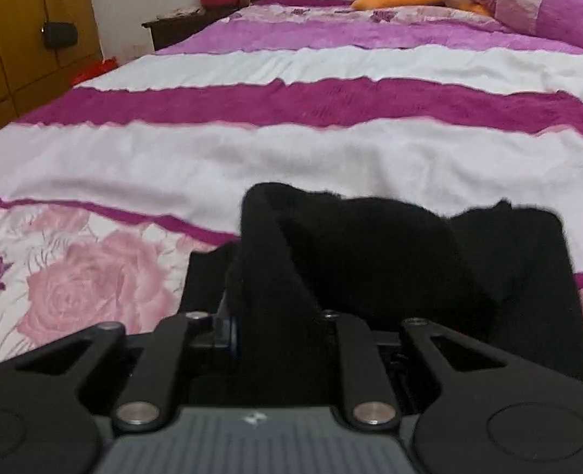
the spot at (198, 20) camera depth:
164.6 cm
the spot at (210, 140) distance from viewpoint:
38.7 cm
measured distance the spot at (424, 121) to the spot at (489, 356):
35.1 cm
the spot at (489, 356) distance from viewpoint:
7.6 cm
closer one (the spot at (556, 22), the spot at (76, 147)):
the spot at (76, 147)
camera range to the spot at (424, 121):
38.4 cm
